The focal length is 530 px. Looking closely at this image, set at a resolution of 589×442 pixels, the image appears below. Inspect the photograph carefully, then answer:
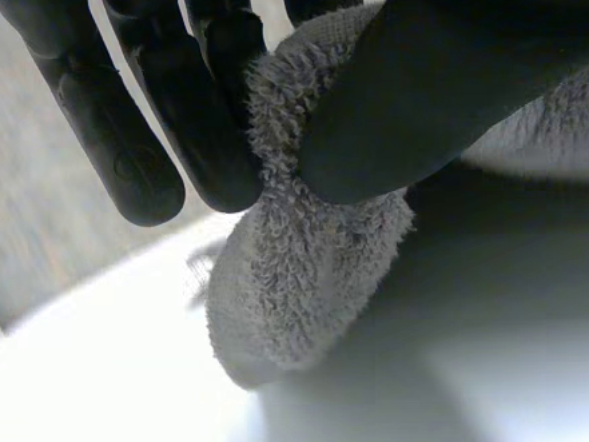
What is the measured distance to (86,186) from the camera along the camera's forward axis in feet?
1.936

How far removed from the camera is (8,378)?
0.461m

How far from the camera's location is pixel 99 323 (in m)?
0.482

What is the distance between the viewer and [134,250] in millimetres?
617

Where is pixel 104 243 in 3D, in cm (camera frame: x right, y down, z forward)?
(-22.2, 2.7, 61.0)

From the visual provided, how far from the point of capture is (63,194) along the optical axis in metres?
0.588

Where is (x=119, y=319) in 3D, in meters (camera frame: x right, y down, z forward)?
(-0.157, 0.089, 0.470)

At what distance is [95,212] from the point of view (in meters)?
0.599

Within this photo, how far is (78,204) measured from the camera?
1.948 feet

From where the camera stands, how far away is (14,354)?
507 mm

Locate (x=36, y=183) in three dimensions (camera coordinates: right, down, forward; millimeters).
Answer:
(-288, -42, 580)

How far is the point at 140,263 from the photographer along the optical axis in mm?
579
